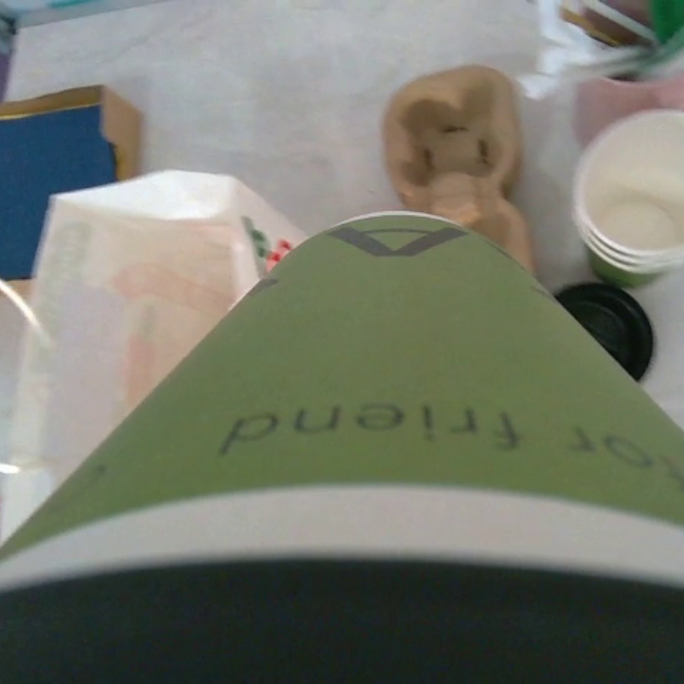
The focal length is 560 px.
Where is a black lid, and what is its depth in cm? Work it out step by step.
Location: (610, 314)
Opposite edges: (580, 285), (652, 356)
Size in pixels = √((652 − 580)² + (356 − 285)²) = 101 px
Physical size ≈ 7.4 cm
Depth = focal length × physical size / size in pixels = 560 × 7.4 / 101 = 41.0 cm
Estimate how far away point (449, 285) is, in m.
0.096
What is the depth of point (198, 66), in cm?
63.0
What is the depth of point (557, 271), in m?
0.474
